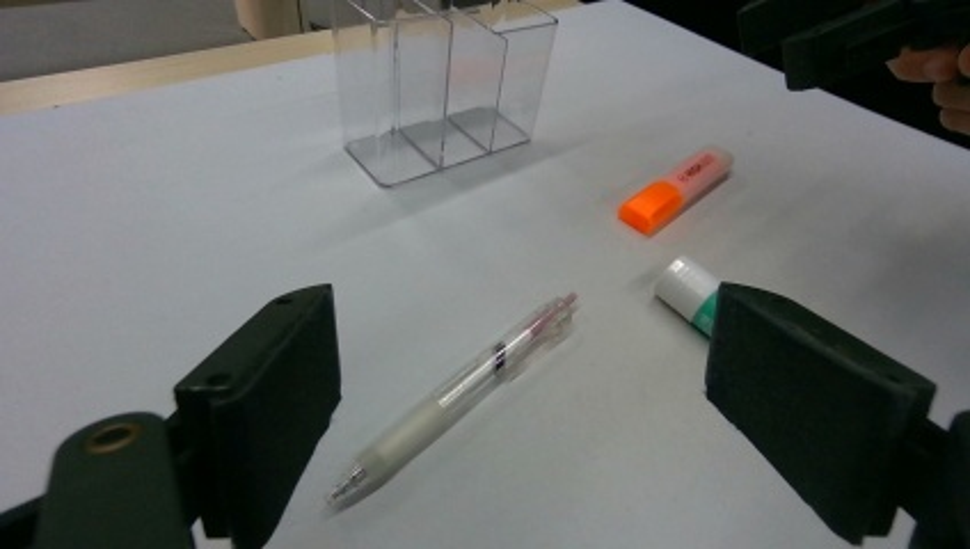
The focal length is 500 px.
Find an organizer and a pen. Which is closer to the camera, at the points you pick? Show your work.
Organizer: at (442, 62), depth ≈ 27.2 cm
Pen: at (497, 364), depth ≈ 22.6 cm
Comparison: 22.6 < 27.2
Answer: pen
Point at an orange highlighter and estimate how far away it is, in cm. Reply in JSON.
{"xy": [669, 195], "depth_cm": 32.1}
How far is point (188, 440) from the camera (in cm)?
6.4
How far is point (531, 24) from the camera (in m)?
0.325
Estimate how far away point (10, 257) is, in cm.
24.2
